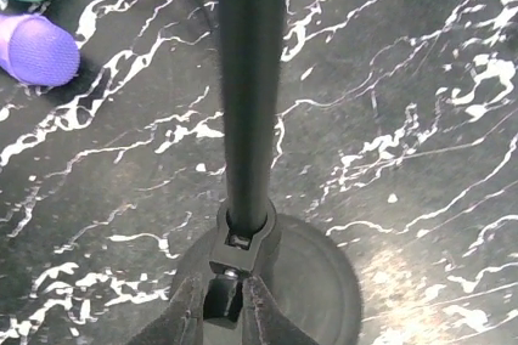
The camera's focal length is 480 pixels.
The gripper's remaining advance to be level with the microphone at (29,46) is 23 centimeters.
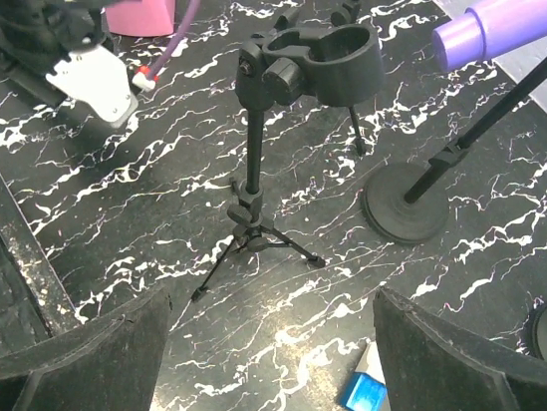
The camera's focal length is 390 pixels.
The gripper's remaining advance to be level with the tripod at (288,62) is 8 centimeters.
